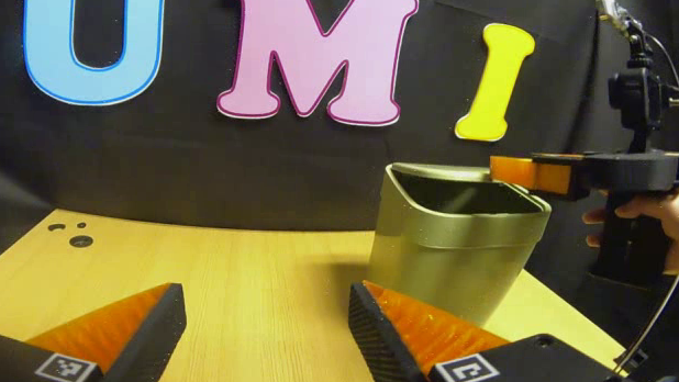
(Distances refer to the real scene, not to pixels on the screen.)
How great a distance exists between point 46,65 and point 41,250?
0.431m

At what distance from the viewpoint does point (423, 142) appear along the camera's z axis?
0.759 metres

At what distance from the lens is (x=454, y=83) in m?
0.703

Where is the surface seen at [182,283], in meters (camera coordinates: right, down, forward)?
(-0.266, 0.199, 0.566)

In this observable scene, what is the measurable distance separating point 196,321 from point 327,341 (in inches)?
8.06

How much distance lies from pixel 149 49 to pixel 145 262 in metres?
0.458

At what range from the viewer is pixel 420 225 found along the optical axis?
0.400 m

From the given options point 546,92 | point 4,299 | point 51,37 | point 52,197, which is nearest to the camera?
point 4,299

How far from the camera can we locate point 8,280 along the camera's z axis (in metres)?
0.404

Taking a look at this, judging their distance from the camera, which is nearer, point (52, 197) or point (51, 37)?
point (51, 37)

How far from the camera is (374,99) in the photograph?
66.6 centimetres

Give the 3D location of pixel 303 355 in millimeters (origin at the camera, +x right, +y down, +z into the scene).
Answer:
(-37, 276, 465)

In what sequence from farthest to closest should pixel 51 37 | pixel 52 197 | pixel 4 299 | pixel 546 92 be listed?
pixel 546 92 → pixel 52 197 → pixel 51 37 → pixel 4 299

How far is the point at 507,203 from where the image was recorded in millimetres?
507

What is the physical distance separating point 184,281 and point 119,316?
0.522 metres

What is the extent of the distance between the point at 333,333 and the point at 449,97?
0.570 m

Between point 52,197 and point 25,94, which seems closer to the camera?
point 25,94

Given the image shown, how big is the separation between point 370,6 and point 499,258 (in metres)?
0.523

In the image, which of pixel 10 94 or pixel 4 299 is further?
pixel 10 94

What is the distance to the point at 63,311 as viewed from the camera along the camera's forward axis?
406 millimetres

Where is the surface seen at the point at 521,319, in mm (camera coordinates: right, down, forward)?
(355, 287, 562)

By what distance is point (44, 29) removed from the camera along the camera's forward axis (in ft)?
1.298

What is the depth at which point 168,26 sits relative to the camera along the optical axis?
486 mm
